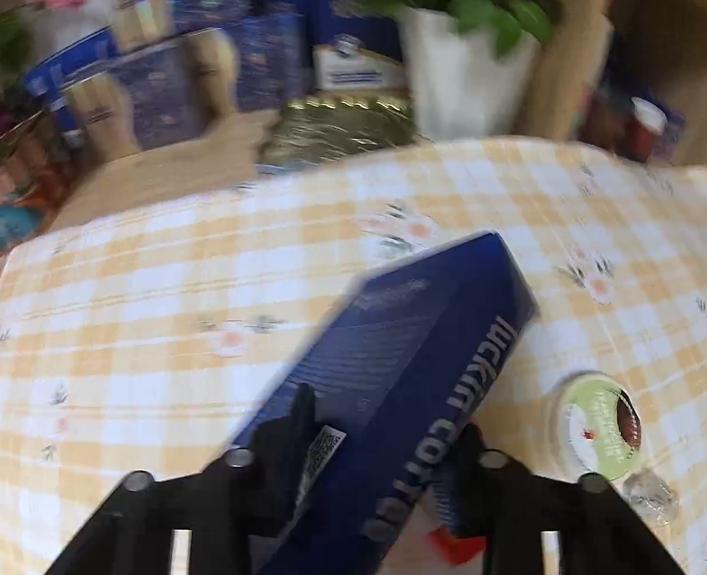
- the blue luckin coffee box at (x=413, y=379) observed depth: 10.6 centimeters
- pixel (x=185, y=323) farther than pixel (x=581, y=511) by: 19.0 centimeters
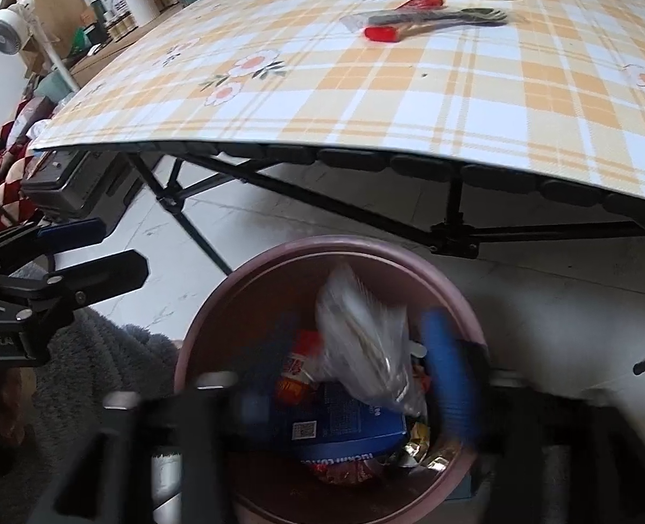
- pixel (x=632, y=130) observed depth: 9.0 centimeters
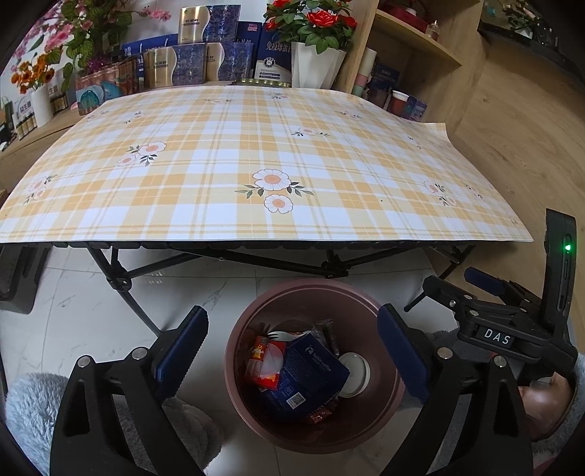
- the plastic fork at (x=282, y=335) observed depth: 42.2 centimeters
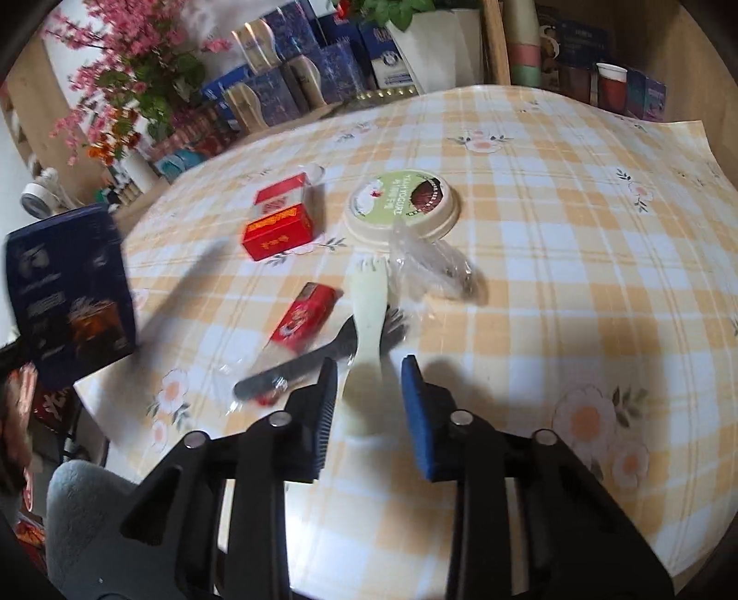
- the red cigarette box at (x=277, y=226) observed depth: 21.1 centimeters
